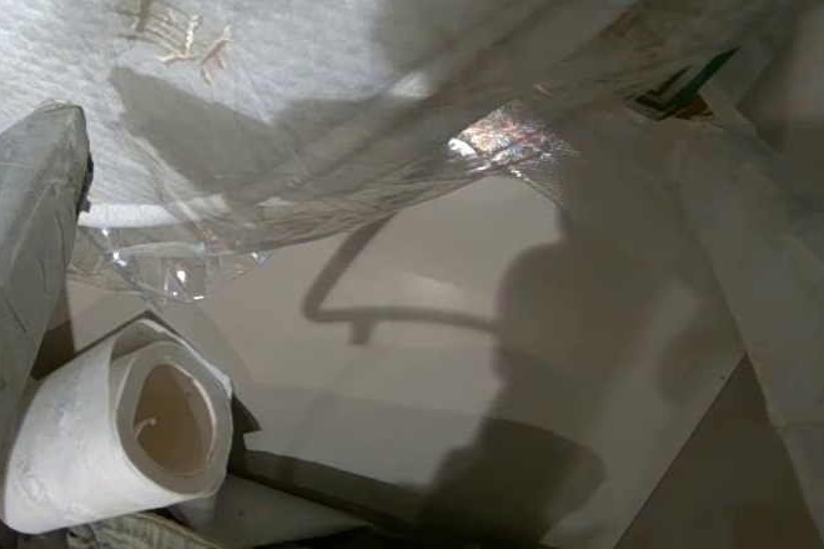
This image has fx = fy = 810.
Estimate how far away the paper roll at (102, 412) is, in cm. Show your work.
Real size ~ 6.5 cm
Edges: (88, 347), (125, 515)
Apparent size = sqrt((125 - 88)**2 + (515 - 347)**2) = 172 px
Distance = focal length * real size / apparent size = 810 * 6.5 / 172 = 30.6 cm
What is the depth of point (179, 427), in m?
0.313
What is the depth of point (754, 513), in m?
0.222
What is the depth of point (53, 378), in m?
0.326
